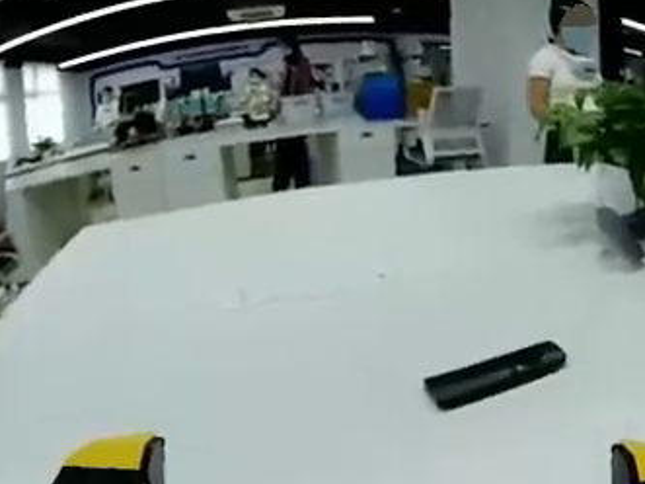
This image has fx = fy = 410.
Tell me how far into the scene the surface at [65, 379] sits, measured from the camera. I need it in m. Just the number.
0.42
Based on this photo, what's the distance between the surface at [412, 143] and the surface at [39, 264] (m)? Just the number.
2.80
How far off is the surface at [353, 123] from whoever took this picture (m)? Just the number.
2.70
Compute the norm of the vector from the surface at [65, 379] to the surface at [61, 116]. I need it in m. Just the number.
4.85
Please compare the surface at [569, 268] and the surface at [61, 116] and say which is nearer to the camera.
surface at [569, 268]
What's nearer the camera in this picture, the surface at [548, 73] or the surface at [412, 143]?
surface at [548, 73]
Need depth of the surface at [39, 264] from the camera. I need it in m. Just the number.
2.43
I'm wondering how far the surface at [353, 123] is from the surface at [548, 73]. I need it in m. Just the number.
1.48
